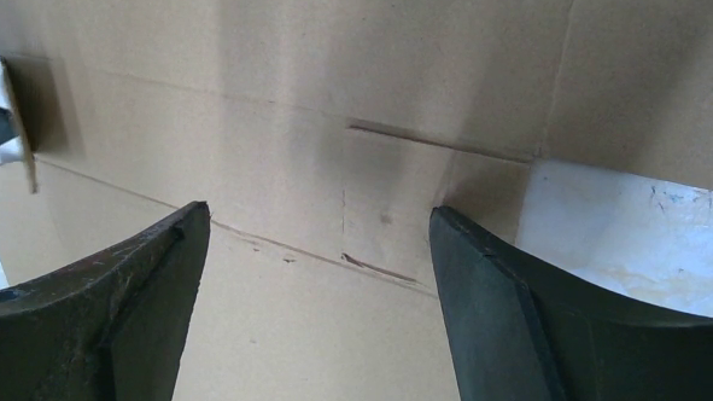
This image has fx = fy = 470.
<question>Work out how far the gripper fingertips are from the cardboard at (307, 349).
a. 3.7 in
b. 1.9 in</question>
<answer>a.</answer>
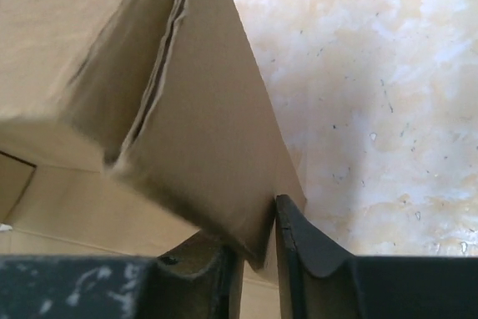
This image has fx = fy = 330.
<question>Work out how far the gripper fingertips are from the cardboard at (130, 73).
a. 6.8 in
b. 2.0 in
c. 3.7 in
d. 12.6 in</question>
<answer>c.</answer>
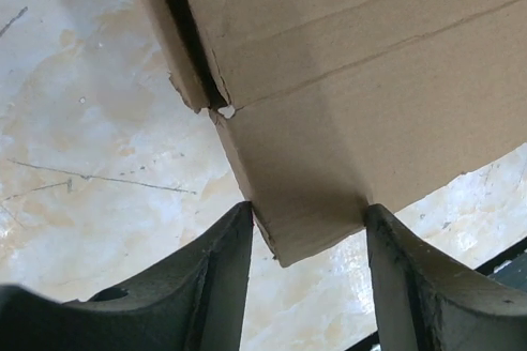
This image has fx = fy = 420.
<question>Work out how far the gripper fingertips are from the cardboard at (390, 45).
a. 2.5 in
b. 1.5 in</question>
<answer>a.</answer>
